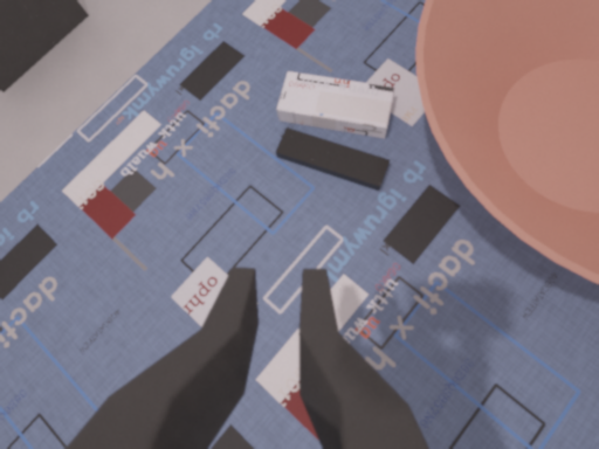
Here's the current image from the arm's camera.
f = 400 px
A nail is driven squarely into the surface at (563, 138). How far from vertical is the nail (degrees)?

0°

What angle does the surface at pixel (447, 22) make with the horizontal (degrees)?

50°

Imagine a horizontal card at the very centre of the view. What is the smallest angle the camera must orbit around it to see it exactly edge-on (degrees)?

73°

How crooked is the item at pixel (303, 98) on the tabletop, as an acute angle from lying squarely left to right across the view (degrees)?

14°

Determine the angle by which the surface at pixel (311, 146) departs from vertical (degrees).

90°

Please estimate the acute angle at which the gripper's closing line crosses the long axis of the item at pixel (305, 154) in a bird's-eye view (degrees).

21°

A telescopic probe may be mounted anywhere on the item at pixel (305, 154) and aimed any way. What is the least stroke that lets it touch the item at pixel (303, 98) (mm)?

9 millimetres

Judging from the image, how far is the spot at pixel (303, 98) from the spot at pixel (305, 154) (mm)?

41 millimetres

